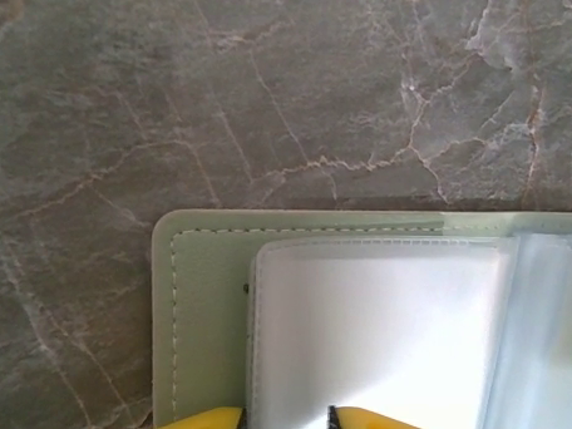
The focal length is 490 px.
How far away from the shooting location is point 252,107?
0.086m

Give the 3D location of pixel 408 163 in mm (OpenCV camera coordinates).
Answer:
(25, -10, 100)

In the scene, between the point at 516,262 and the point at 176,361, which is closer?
the point at 176,361

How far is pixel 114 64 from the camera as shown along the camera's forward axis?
0.077 metres

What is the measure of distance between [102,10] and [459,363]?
99 millimetres

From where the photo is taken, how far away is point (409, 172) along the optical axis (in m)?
0.101

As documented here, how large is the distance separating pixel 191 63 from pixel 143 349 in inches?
1.97

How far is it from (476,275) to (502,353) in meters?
0.023

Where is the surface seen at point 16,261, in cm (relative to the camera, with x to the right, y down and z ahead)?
(-4.2, 0.7, 7.7)

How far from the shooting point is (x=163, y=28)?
0.257 ft

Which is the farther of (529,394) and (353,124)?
(529,394)

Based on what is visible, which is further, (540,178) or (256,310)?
(540,178)

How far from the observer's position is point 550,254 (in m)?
0.115

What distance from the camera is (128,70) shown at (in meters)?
0.078

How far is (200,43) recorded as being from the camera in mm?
81

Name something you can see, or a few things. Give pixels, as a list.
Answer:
- top clear sleeve (389, 335)

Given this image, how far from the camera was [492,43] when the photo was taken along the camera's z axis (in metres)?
0.102

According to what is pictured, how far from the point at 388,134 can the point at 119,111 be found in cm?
5.0
